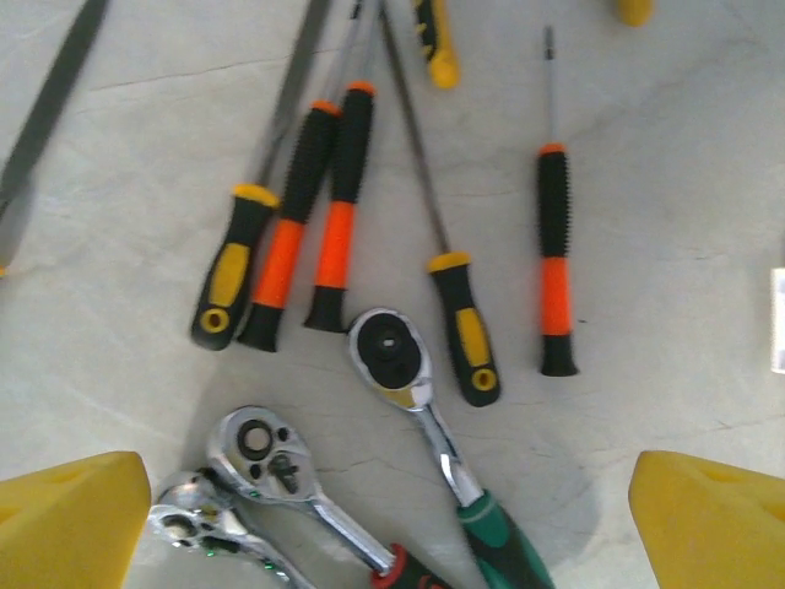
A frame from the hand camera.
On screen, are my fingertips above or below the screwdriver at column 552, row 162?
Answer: Below
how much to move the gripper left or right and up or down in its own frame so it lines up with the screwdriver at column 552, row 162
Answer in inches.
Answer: 2.7 right / 1.4 up
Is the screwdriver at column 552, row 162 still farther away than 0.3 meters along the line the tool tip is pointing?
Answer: No
